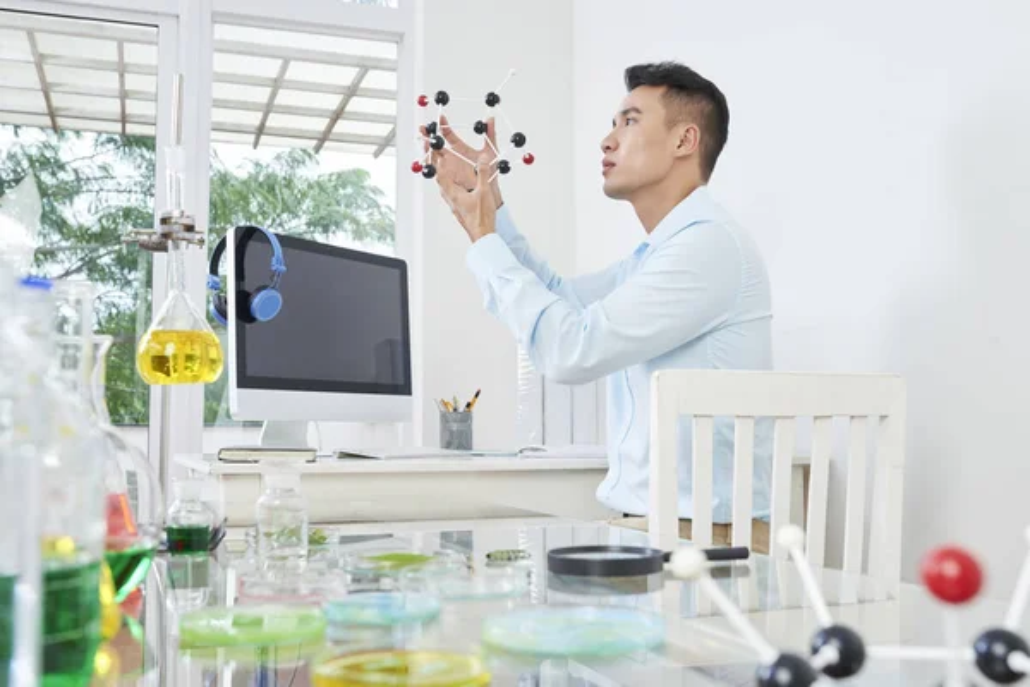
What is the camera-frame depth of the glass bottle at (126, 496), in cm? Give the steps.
Edges: (99, 334), (126, 612)
Real size across the view: about 17.9 cm
Size in the image = sqrt((126 - 99)^2 + (612 - 334)^2) = 279 px
Focal length: about 1040 px
Depth = focal length * real size / size in the image = 1040 * 17.9 / 279 = 66.7 cm
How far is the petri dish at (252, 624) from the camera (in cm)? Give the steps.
Edges: (178, 630), (325, 623)
Real size across the view: about 8.1 cm
Size in the image = sqrt((325 - 178)^2 + (630 - 623)^2) = 147 px
Depth = focal length * real size / size in the image = 1040 * 8.1 / 147 = 57.3 cm
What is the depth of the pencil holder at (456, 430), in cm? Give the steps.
Edges: (456, 411), (456, 450)
Real size across the view: about 9.7 cm
Size in the image = 450 - 411 = 39 px
Depth = focal length * real size / size in the image = 1040 * 9.7 / 39 = 258.7 cm
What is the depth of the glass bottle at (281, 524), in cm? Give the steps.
Edges: (282, 460), (282, 574)
Real size across the view: about 10.9 cm
Size in the image = 574 - 460 = 114 px
Depth = focal length * real size / size in the image = 1040 * 10.9 / 114 = 99.4 cm
